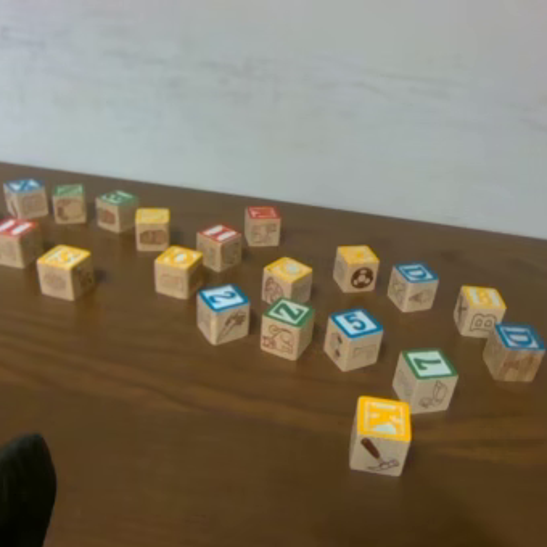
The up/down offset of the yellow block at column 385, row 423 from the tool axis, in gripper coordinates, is 118 millimeters down.
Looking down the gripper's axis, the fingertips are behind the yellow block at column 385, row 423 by 160 millimeters.
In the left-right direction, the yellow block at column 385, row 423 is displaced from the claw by 42 millimeters to the right.
